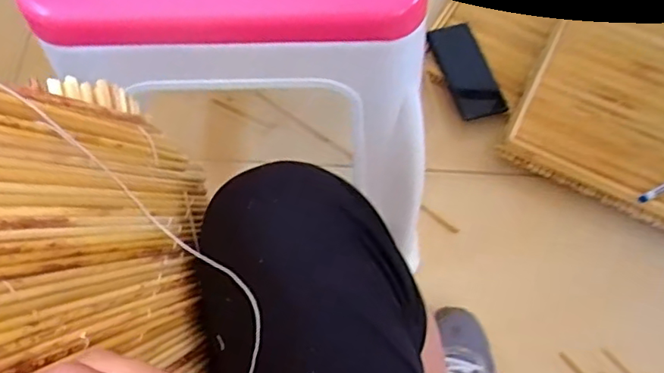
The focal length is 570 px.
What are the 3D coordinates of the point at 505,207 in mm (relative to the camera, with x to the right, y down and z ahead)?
(238, 29, 783)

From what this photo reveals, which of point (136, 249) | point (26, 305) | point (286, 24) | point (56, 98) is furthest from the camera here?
point (286, 24)

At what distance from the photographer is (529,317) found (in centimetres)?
74.8

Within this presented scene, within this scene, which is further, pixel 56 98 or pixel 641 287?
pixel 641 287

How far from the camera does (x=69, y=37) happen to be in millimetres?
367

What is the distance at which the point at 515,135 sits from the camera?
0.766m

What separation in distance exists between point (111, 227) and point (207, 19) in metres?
0.157

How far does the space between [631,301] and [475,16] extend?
0.462 metres

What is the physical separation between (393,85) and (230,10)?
0.128 m

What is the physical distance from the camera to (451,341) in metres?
0.676

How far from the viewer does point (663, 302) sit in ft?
2.385

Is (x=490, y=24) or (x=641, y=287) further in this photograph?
(x=490, y=24)

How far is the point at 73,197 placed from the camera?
10.02 inches

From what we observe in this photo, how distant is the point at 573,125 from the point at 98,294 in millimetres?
693

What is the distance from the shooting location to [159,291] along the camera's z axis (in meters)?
0.310

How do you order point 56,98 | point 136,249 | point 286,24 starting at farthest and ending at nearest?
point 286,24 > point 136,249 > point 56,98

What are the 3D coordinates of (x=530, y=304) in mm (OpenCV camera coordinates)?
(261, 155, 753)

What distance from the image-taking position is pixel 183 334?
1.069 feet

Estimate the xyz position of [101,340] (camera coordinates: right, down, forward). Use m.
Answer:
(-0.099, 0.066, 0.246)

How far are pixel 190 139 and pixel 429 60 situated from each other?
36.4cm

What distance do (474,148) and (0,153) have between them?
0.668 m

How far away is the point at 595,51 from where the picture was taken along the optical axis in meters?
0.803

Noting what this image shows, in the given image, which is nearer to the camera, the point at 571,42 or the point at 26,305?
the point at 26,305
